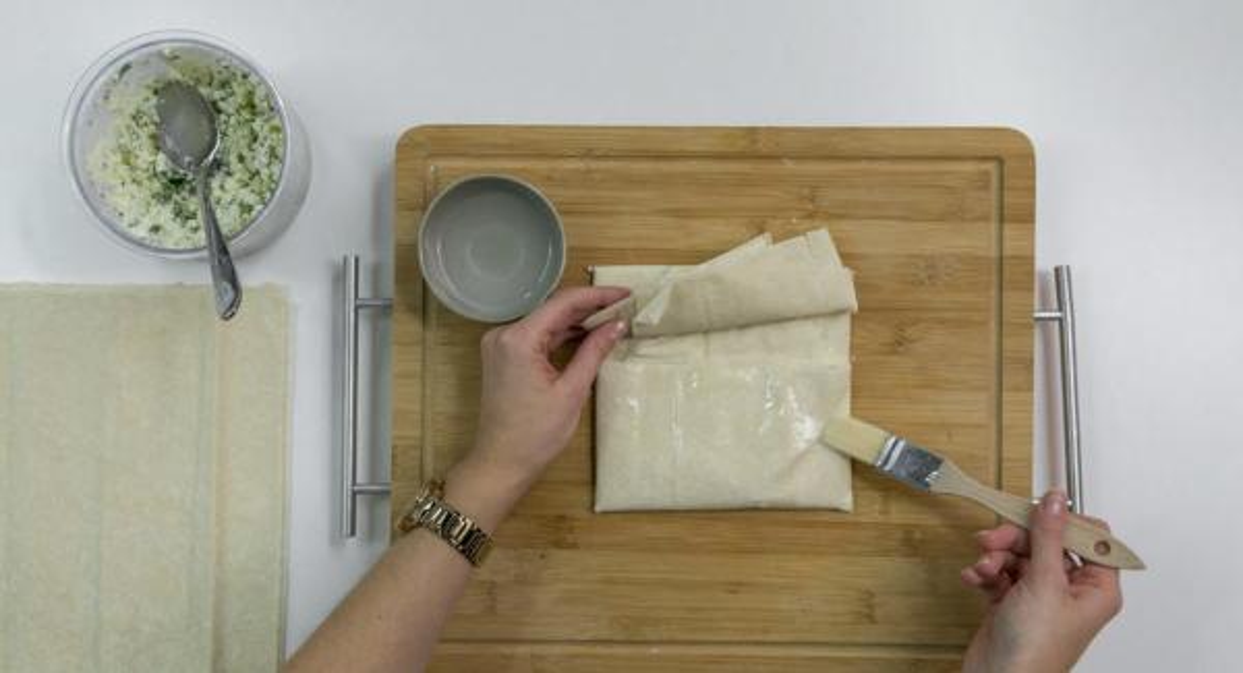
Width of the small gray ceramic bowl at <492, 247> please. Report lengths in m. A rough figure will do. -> Approximately 0.10 metres
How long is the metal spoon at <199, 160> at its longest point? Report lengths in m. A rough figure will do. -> Approximately 0.16 metres
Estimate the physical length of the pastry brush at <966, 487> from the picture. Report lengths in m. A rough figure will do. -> Approximately 0.22 metres
